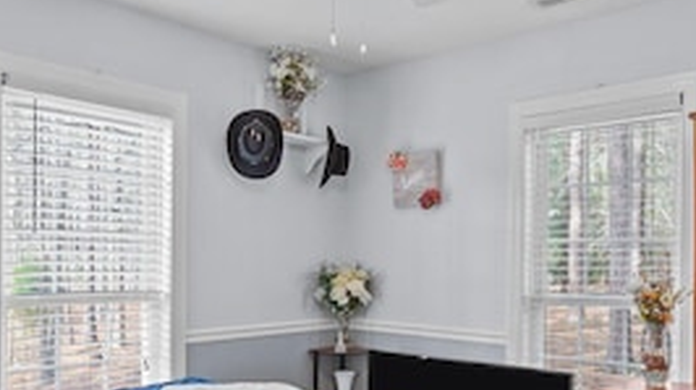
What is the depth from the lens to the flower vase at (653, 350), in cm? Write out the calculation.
Edges: (656, 322), (655, 385)
Physical size parallel to the image plane ≈ 28.3 cm
Apparent size = sqrt((656 - 655)^2 + (385 - 322)^2) = 63 px
Focal length ≈ 720 px
Distance from the camera = focal length * physical size / apparent size = 720 * 28.3 / 63 = 323.4 cm
